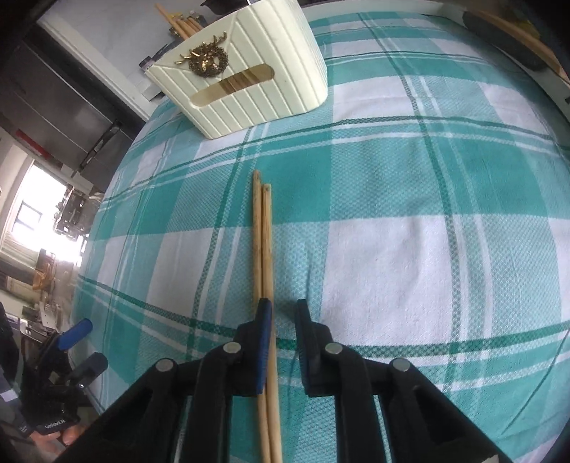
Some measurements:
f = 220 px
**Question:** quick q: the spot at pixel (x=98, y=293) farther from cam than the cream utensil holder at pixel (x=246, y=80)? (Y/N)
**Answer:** Y

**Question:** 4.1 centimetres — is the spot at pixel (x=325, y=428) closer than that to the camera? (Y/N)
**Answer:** N

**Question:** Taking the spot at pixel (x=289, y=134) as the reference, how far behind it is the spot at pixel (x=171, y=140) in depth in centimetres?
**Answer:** 11.7 centimetres

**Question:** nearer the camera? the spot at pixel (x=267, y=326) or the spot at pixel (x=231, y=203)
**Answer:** The spot at pixel (x=267, y=326)

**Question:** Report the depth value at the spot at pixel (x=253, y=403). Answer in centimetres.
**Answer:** 10.6 centimetres

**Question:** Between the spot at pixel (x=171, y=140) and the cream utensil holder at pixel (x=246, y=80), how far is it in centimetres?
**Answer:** 21.0 centimetres

